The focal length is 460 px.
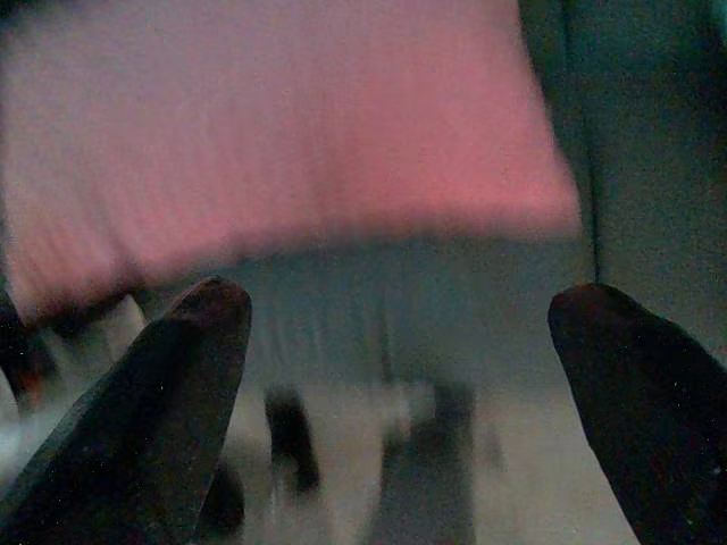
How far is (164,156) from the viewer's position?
1.080 ft

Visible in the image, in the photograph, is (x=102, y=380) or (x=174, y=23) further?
(x=174, y=23)

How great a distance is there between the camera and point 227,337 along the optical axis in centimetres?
8.6

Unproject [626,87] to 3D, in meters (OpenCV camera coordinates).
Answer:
(0.191, -0.133, 0.330)

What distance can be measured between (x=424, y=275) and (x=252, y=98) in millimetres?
171

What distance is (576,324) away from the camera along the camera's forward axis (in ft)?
0.298

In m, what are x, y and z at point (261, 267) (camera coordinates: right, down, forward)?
(-0.080, -0.003, 0.368)

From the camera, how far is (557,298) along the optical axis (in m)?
0.101

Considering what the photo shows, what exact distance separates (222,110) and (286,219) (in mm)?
89

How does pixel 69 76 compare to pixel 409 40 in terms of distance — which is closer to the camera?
pixel 409 40

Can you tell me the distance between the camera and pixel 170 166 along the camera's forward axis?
328 millimetres

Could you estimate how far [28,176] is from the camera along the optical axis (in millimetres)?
373

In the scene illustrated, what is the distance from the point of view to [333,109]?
29.7cm

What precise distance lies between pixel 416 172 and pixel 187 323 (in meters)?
0.236

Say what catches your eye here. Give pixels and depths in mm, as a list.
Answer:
- pillow (283, 147): 305 mm

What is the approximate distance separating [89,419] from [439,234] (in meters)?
0.293

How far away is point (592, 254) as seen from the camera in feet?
1.035
